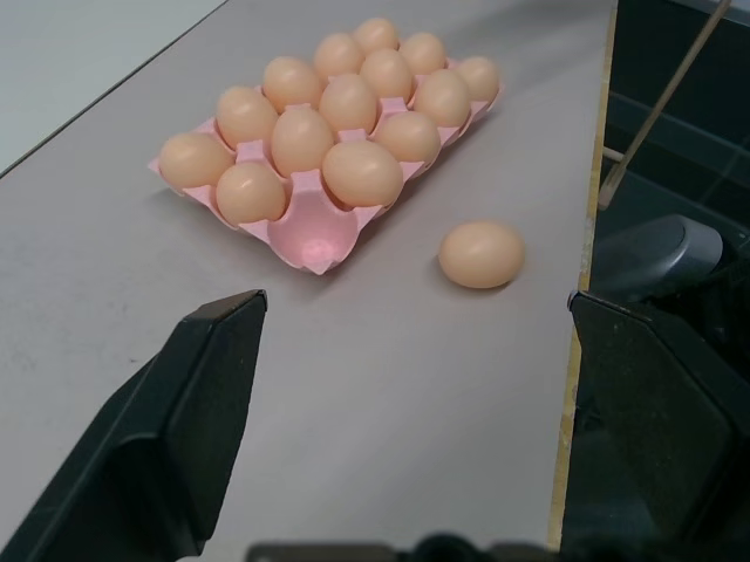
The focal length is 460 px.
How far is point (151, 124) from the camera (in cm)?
33.9
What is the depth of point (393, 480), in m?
0.203
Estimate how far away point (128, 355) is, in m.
0.230
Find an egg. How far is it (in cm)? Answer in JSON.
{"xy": [483, 254], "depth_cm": 24.5}
